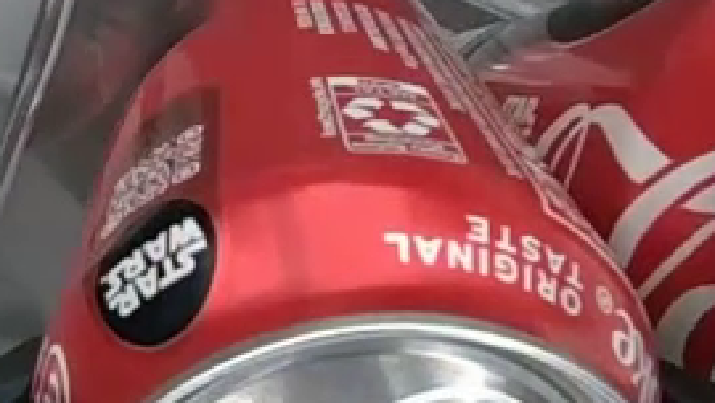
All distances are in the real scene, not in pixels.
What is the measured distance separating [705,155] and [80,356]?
7.1 cm

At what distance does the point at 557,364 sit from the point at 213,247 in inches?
1.14

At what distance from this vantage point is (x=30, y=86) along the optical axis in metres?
0.200

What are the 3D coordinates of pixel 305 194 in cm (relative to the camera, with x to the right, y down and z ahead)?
(-0.5, -0.1, 7.3)

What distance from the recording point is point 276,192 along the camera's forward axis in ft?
0.240

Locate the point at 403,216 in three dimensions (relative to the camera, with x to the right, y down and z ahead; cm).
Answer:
(0.4, 0.1, 7.2)

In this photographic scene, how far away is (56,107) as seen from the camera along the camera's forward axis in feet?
0.662

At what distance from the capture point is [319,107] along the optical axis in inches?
3.40

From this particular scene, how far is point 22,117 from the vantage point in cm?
20.1

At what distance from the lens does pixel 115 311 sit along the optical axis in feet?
0.238

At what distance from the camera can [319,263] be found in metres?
0.069

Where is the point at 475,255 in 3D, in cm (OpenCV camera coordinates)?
(0.9, 0.4, 7.2)

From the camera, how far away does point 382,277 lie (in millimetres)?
69

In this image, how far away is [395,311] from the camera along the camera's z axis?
0.218ft
